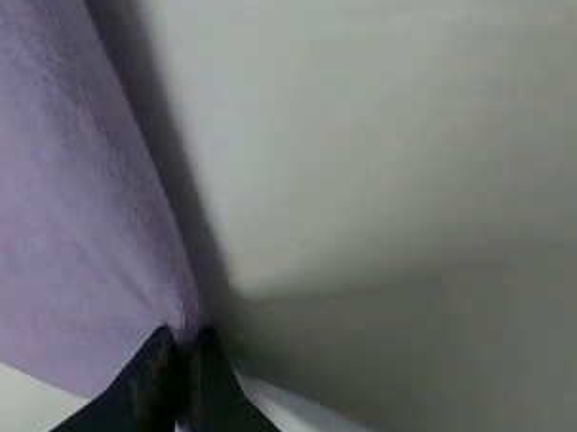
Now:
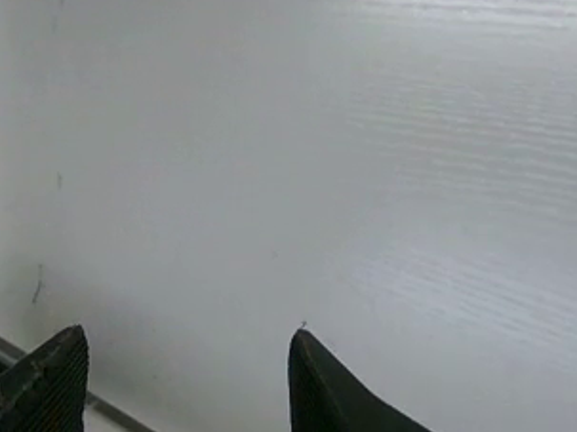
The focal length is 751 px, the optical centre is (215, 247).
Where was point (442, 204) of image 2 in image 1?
hidden
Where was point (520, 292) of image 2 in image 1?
out of view
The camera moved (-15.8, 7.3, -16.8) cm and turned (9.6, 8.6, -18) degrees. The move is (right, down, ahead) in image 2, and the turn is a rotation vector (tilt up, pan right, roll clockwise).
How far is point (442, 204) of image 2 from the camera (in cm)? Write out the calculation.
Same point in image 1: hidden, so can't triangulate
Depth by eye ≈ 33.6 cm
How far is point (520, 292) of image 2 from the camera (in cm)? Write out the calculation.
Same point in image 1: out of view, so can't triangulate
Depth by eye ≈ 32.1 cm
